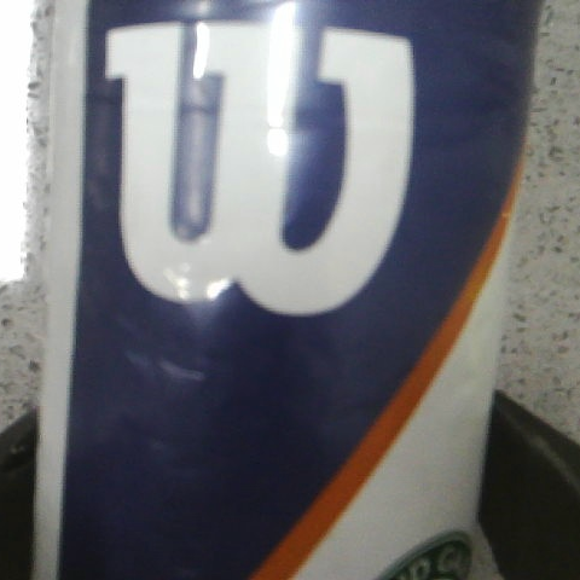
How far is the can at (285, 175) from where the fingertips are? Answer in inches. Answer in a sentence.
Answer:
Right now, the can at (285, 175) is 2.6 inches from the gripper tips.
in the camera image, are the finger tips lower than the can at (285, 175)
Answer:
Yes.
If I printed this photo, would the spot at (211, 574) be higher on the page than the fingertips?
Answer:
No.
